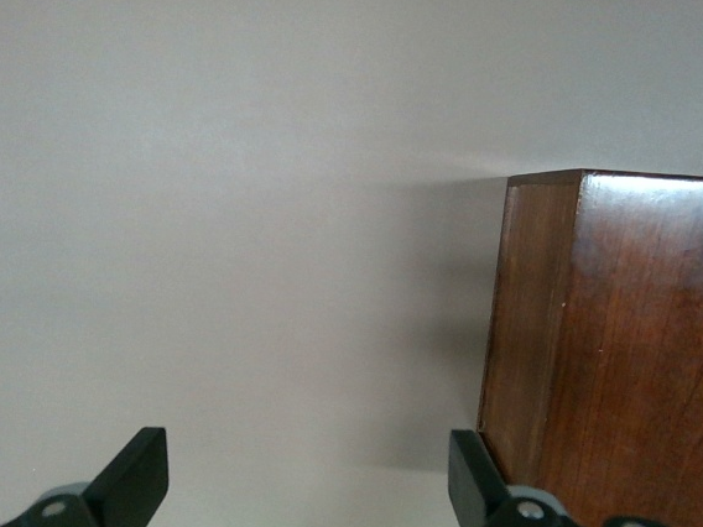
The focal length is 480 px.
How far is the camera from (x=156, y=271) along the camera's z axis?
63.9 centimetres

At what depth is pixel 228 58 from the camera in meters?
0.596

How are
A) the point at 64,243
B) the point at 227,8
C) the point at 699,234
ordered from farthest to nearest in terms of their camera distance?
the point at 64,243 > the point at 227,8 > the point at 699,234

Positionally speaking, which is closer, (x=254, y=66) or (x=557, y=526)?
(x=557, y=526)

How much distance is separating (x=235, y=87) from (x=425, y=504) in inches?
24.43

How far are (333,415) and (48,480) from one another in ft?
1.447

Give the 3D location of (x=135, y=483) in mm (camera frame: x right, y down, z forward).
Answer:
(-58, 59, 124)

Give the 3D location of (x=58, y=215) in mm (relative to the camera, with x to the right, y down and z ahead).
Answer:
(-394, -64, 631)

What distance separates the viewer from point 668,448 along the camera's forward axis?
42.6cm

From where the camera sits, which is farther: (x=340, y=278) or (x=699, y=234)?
(x=340, y=278)

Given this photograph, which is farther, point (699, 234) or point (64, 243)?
point (64, 243)

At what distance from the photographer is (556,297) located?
42.7 cm

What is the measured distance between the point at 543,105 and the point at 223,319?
492 mm

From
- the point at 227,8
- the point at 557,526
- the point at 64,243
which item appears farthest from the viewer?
the point at 64,243

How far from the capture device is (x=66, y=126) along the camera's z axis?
2.015 feet

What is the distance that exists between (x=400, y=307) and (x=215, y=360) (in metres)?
0.263

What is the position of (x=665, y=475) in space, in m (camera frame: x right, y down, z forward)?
(0.281, 0.190, 0.430)

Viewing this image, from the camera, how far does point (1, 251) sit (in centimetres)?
64.1

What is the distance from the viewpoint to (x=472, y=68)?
590 mm

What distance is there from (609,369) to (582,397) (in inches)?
1.33

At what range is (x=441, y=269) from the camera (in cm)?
62.6

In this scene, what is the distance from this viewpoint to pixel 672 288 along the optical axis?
0.406 metres

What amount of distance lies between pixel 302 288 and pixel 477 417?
0.968 ft
